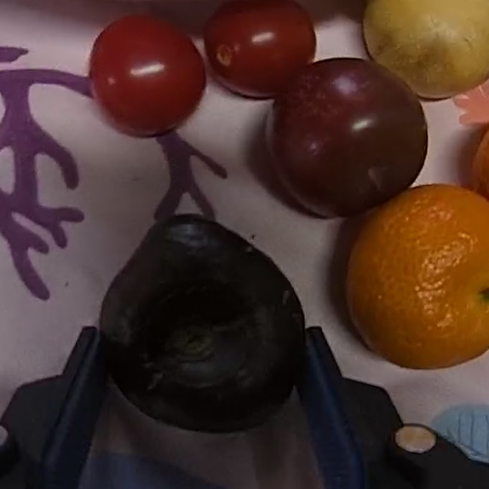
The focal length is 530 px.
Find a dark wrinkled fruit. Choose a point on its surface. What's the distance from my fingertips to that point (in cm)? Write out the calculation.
Where the fingertips would meet: at (198, 343), depth: about 13.1 cm
Dark wrinkled fruit: at (201, 319), depth: about 10.7 cm
Forward = object depth - fingertip depth = 10.7 - 13.1 = -2.4 cm
Right of the fingertips: about 0.1 cm
Down from the fingertips: about -1.1 cm
Distance = sqrt(forward^2 + right^2 + down^2) = sqrt((-2.4)^2 + 0.1^2 + (-1.1)^2) = 2.6 cm
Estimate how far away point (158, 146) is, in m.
0.137
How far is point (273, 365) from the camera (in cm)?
10.7
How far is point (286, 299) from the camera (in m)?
0.109
